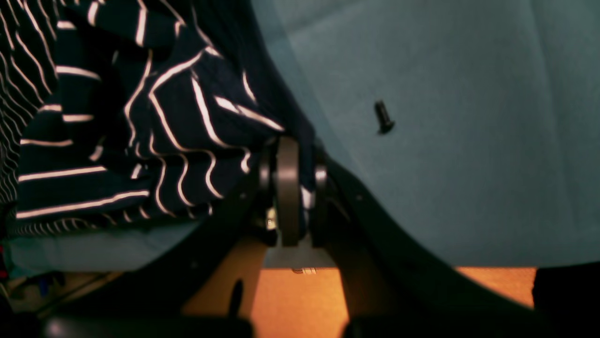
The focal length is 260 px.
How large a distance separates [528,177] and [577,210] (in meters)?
0.027

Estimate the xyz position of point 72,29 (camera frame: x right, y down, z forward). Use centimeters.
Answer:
(-15.9, -9.7, 17.7)

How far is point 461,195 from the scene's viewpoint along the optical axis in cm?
14.3

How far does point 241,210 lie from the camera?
2.99 inches

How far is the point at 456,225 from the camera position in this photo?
147 millimetres

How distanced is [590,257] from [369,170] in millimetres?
117

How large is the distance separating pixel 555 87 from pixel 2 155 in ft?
1.821

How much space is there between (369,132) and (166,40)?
13.7cm

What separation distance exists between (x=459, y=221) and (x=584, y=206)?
55mm

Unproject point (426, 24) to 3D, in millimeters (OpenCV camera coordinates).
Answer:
(66, -75, 133)

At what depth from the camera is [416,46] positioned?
13.6 centimetres

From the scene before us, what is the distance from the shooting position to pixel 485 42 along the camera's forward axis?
125 millimetres

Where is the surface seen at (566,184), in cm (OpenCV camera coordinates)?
(13.1, 0.7, 12.4)

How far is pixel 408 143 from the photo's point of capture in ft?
0.484

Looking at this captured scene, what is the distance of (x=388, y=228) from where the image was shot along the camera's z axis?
0.069m

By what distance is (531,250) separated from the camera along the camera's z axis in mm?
136

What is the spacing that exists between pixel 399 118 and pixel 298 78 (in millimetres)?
67

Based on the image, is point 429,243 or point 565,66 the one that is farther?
point 429,243

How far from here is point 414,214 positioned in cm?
15.4
